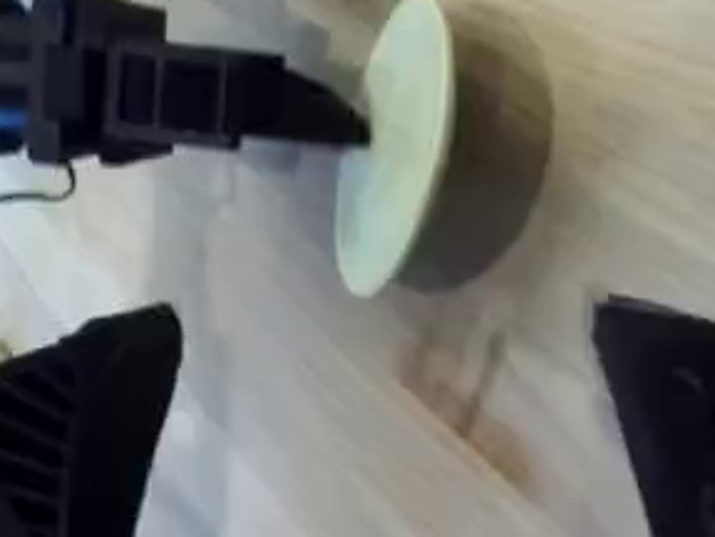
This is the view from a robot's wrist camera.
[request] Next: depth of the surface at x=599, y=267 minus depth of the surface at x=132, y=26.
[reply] about -5.7 cm
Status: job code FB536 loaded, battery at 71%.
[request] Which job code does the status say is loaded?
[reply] FB536
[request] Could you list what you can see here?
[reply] Black gripper parts, a round cream-and-grey object, a pale wooden surface, a thin dark wire
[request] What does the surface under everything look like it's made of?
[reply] Light wood
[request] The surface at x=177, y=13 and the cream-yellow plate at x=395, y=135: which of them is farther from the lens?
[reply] the surface at x=177, y=13
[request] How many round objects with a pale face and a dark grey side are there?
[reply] One
